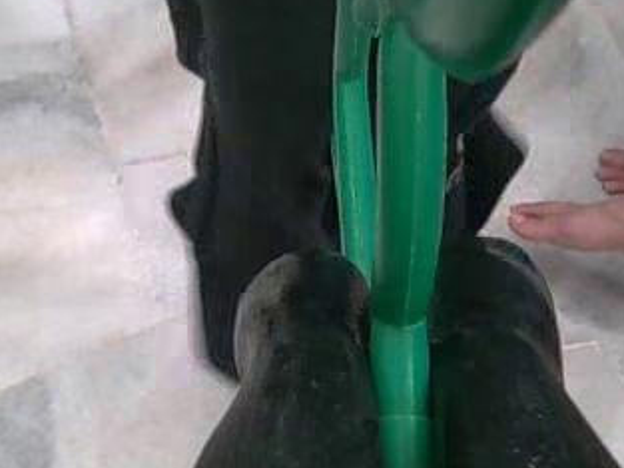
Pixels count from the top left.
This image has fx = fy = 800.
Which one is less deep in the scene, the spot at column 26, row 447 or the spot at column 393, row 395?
spot at column 393, row 395

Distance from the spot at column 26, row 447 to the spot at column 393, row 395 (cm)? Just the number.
77.0

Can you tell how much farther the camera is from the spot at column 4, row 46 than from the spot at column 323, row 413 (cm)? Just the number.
87.0

